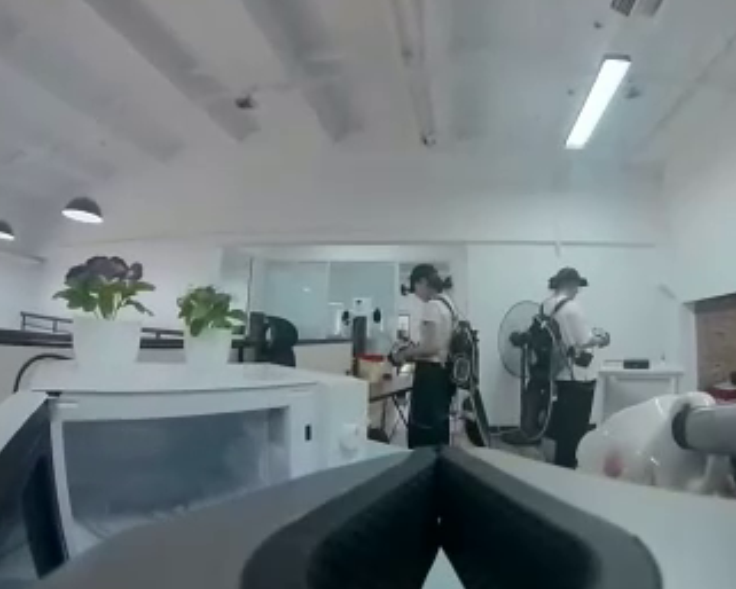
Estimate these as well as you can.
1. Straight-line distance, pixel x=732, y=310 to the microwave at x=186, y=445?
Roughly 13.7 feet.
2. Is it pixel x=420, y=92 or the microwave at x=186, y=445 that's farther from the camera?
Pixel x=420, y=92.
3. How far away from the viewer does pixel x=517, y=37 sit?
Roughly 7.4 feet.
4. depth of pixel x=354, y=35
Roughly 8.5 feet.
5. the depth at pixel x=677, y=326?
Roughly 9.5 feet.
